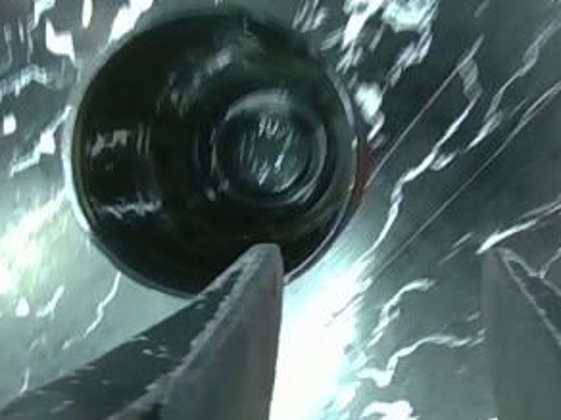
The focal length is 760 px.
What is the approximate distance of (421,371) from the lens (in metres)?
0.366

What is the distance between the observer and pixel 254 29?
0.758 ft

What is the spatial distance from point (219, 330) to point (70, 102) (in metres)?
0.307

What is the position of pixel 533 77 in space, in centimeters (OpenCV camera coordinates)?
(12.1, -6.3, 34.5)

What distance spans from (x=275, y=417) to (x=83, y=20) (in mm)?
217

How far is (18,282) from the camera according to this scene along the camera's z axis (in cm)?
39.7

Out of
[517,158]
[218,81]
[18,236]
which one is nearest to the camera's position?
[218,81]

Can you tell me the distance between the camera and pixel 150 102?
25.4cm

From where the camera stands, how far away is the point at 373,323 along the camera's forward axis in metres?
0.368

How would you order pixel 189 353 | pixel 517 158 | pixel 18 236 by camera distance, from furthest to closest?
pixel 18 236 → pixel 517 158 → pixel 189 353

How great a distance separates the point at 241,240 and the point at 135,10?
6.11 inches

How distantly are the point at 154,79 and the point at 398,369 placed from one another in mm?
196

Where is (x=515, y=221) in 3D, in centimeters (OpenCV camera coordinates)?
(11.3, 0.6, 35.2)

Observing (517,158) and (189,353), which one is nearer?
(189,353)

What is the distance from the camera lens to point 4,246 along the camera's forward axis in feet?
1.300

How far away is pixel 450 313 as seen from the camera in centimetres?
36.1

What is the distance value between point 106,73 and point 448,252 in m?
0.195

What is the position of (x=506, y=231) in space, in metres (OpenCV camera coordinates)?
(0.109, 0.010, 0.353)

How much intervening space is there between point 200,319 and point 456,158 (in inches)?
10.59

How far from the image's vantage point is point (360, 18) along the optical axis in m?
0.357

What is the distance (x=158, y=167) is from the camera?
10.57 inches

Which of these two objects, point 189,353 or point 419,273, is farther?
point 419,273

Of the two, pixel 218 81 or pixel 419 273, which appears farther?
pixel 419 273
